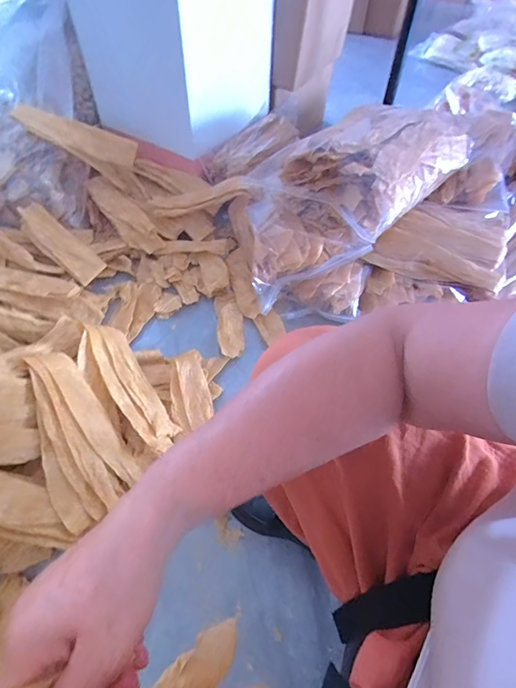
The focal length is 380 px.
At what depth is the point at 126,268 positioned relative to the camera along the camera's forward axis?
109.9 centimetres

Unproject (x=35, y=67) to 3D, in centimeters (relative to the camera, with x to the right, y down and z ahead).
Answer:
(-64.0, -79.7, 110.8)

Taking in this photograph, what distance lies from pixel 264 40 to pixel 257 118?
25.0 centimetres

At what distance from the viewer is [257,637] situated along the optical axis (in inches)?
24.48

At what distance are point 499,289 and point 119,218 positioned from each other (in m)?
1.040

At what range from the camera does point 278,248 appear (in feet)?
3.122

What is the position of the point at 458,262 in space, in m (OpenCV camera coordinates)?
(0.499, -0.203, 0.958)

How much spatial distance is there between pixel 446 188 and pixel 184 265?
75.1cm

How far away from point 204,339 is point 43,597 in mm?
820

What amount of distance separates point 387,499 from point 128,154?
114.0 centimetres

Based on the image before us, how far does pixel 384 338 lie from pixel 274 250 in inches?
27.67

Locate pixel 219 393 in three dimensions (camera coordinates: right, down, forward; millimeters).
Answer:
(-88, 112, 871)

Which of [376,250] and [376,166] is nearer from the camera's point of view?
[376,166]

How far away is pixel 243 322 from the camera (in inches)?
39.83

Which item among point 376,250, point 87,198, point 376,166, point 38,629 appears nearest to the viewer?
point 38,629

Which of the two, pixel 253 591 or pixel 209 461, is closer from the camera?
pixel 209 461

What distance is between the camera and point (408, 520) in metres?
0.341

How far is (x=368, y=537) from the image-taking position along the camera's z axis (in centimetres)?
35.6

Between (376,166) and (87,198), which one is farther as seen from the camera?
(87,198)

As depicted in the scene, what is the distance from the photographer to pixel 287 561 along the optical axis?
0.687m

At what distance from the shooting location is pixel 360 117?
98.2cm

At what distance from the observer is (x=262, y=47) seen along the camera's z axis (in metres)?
1.297

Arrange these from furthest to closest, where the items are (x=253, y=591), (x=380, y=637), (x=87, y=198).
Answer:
(x=87, y=198), (x=253, y=591), (x=380, y=637)
